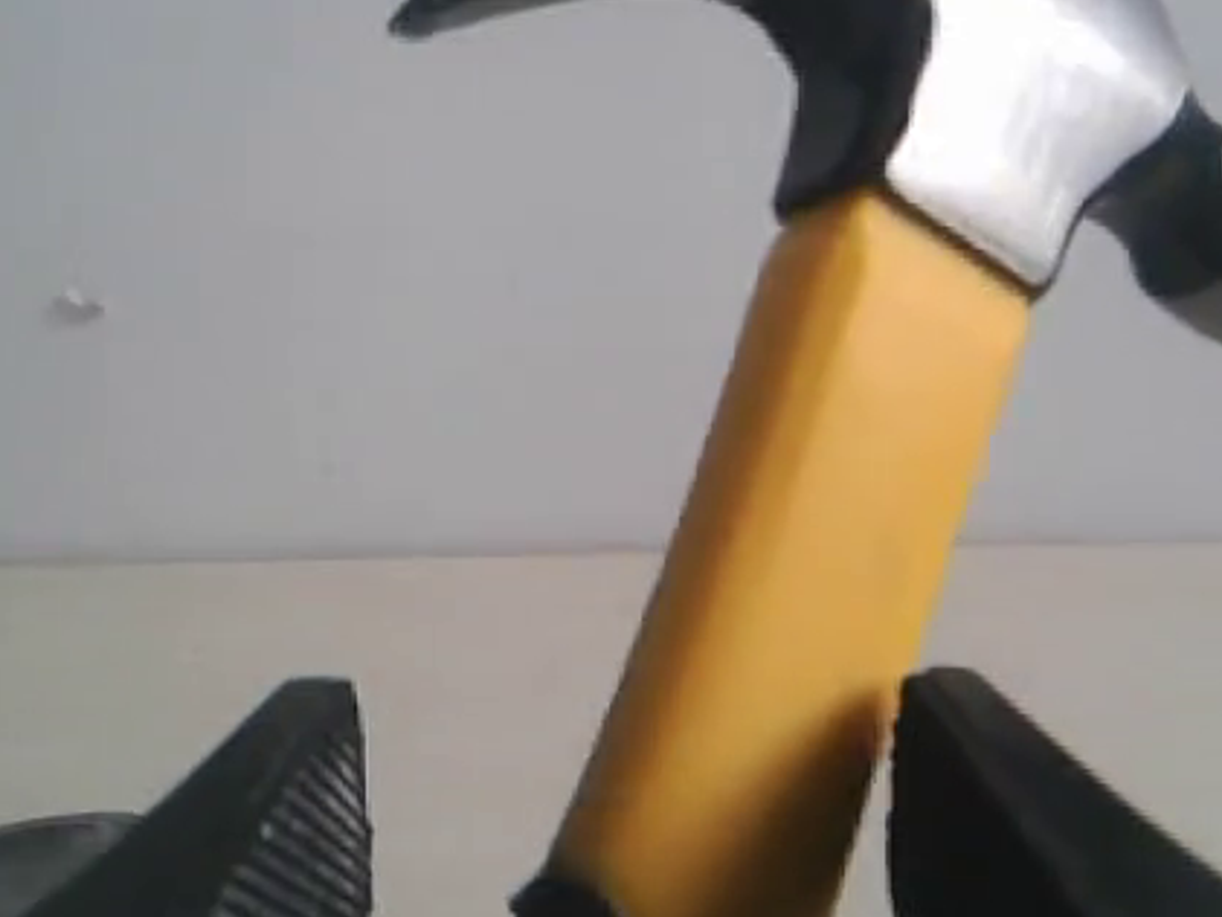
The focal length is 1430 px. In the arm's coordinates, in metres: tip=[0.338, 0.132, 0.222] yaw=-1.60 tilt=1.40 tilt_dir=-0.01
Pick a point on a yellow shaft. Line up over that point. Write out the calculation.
Yellow shaft: pixel (822, 494)
Going straight down, the gripper lands at: (632, 780)
Error right in the image ≈ 0.018 m
Error up in the image ≈ 0.007 m
Image right, in the arm's axes = (cos(yaw), sin(yaw)) = (cos(-1.60), sin(-1.60)) = (-0.029, -1.000)
Image up, in the arm's axes = (-sin(yaw), cos(yaw)) = (1.000, -0.029)
Move = error right × image right + error up × image up = 0.018 × (-0.029, -1.000) + 0.007 × (1.000, -0.029) = (0.006, -0.018) m
New position = tip + move = (0.338, 0.132) + (0.006, -0.018) = (0.344, 0.114) m
Length of the move = √(0.006² + (-0.018)²) = 0.019 m
Lined up already (within 0.02 m)? 0.019 < 0.02, so yes
